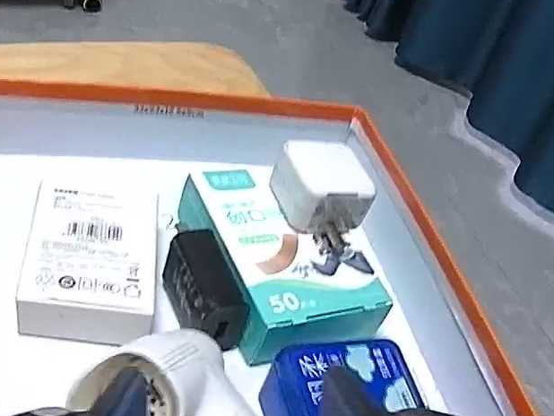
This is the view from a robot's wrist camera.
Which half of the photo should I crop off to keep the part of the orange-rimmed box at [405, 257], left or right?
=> left
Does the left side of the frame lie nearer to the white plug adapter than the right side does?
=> yes
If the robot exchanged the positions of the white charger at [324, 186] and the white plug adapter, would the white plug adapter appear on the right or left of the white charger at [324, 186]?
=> right
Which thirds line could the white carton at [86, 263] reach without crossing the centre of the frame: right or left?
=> left
